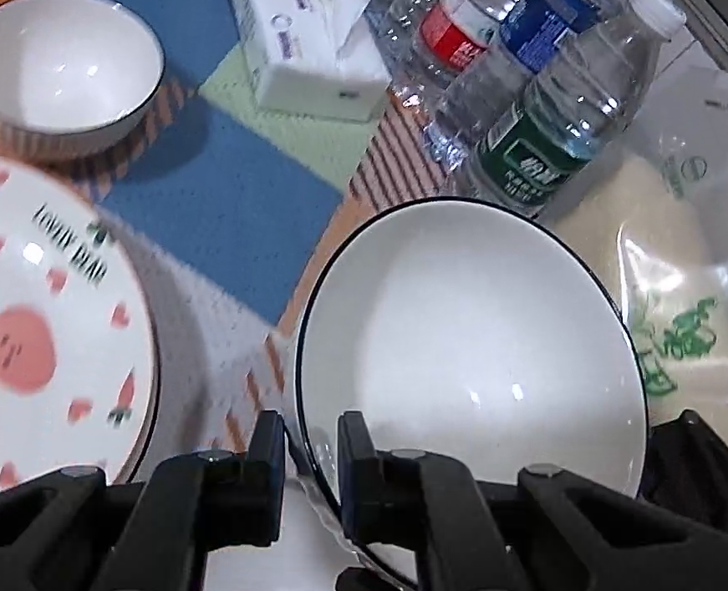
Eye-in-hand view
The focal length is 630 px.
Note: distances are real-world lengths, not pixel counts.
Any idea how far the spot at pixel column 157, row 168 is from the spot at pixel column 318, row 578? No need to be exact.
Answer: Looks like 0.26 m.
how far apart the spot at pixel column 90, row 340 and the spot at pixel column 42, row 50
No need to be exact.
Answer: I get 0.20 m.
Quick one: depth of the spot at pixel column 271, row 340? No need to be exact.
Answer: Close to 0.35 m.
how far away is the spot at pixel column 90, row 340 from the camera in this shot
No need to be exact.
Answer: Maybe 0.27 m.
